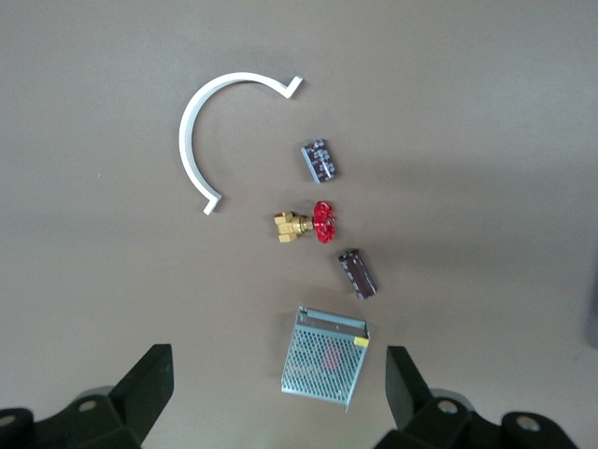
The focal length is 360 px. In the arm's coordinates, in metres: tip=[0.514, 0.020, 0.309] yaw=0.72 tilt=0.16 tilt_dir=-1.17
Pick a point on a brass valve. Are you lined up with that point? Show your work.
Brass valve: at (291, 224)
Spot straight below the gripper: (305, 221)
Offset right in the picture ≈ -0.017 m
Offset up in the picture ≈ -0.005 m
Picture right, in the arm's axes = (cos(yaw), sin(yaw)) = (cos(0.72), sin(0.72)) = (0.752, 0.659)
Picture up, in the arm's axes = (-sin(yaw), cos(yaw)) = (-0.659, 0.752)
Move = offset right × picture right + offset up × picture up = -0.017 × (0.752, 0.659) + (-0.005) × (-0.659, 0.752) = (-0.009, -0.015) m
Goal = tip + move = (0.514, 0.020) + (-0.009, -0.015) = (0.505, 0.005) m
Distance to move = √((-0.009)² + (-0.015)²) = 0.017 m
Lined up (within 0.02 m)? 0.017 < 0.02, so yes
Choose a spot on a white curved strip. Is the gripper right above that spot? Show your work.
White curved strip: at (185, 131)
Spot straight below the gripper: (305, 221)
Offset right in the picture ≈ -0.142 m
Offset up in the picture ≈ 0.111 m
Picture right, in the arm's axes = (cos(yaw), sin(yaw)) = (cos(0.72), sin(0.72)) = (0.752, 0.659)
Picture up, in the arm's axes = (-sin(yaw), cos(yaw)) = (-0.659, 0.752)
Move = offset right × picture right + offset up × picture up = -0.142 × (0.752, 0.659) + 0.111 × (-0.659, 0.752) = (-0.180, -0.010) m
Goal = tip + move = (0.514, 0.020) + (-0.180, -0.010) = (0.334, 0.010) m
Distance to move = √((-0.180)² + (-0.010)²) = 0.180 m
Lined up (within 0.02 m)? 0.180 ≥ 0.02, so no
